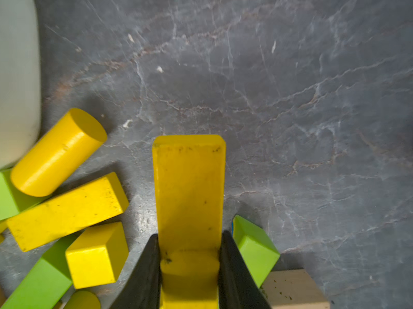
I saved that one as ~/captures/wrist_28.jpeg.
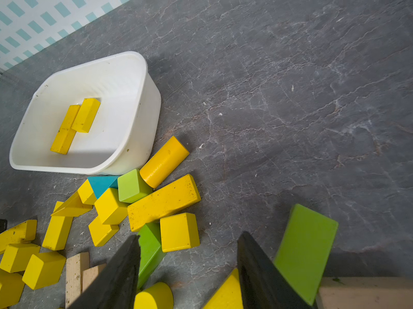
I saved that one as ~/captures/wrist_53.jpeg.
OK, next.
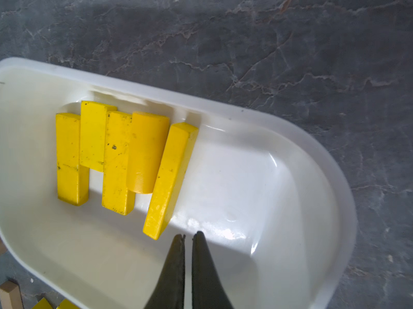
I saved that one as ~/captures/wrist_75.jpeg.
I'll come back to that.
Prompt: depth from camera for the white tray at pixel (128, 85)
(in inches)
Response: 3.3 inches.

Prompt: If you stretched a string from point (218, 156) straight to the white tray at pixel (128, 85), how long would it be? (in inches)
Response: 3.5 inches.

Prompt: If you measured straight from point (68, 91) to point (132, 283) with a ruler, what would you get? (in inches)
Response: 6.9 inches.

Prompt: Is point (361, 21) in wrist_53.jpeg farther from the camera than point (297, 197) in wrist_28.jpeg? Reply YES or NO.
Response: YES.

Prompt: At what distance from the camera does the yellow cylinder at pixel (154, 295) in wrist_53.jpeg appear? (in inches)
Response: 6.3 inches.

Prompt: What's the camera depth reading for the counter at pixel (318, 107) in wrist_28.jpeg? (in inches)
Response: 5.7 inches.

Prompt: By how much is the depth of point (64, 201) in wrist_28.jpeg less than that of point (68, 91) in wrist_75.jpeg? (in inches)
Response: 1.1 inches.

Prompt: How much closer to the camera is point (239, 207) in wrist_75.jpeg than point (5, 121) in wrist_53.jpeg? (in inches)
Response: 10.3 inches.

